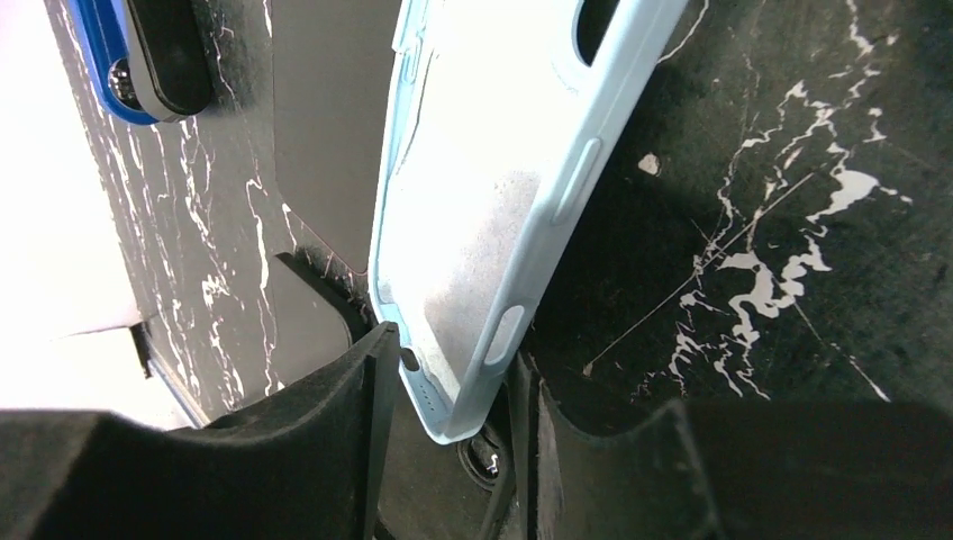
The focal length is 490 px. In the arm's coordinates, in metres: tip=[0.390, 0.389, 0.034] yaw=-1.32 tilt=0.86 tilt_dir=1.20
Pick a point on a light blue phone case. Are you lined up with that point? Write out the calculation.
Light blue phone case: pixel (507, 115)
Spot straight below the gripper: (451, 332)
Gap right in the image ~ 0.023 m
Gap up in the image ~ 0.065 m
Image right, in the arm's axes = (cos(yaw), sin(yaw)) = (cos(-1.32), sin(-1.32)) = (0.248, -0.969)
Image up, in the arm's axes = (-sin(yaw), cos(yaw)) = (0.969, 0.248)
Move = gap right * image right + gap up * image up = 0.023 * (0.248, -0.969) + 0.065 * (0.969, 0.248) = (0.069, -0.006) m
Goal = tip + move = (0.390, 0.389) + (0.069, -0.006) = (0.459, 0.383) m
Length of the move = sqrt(0.069**2 + (-0.006)**2) = 0.069 m
Lined up (within 0.02 m)? 0.069 >= 0.02, so no
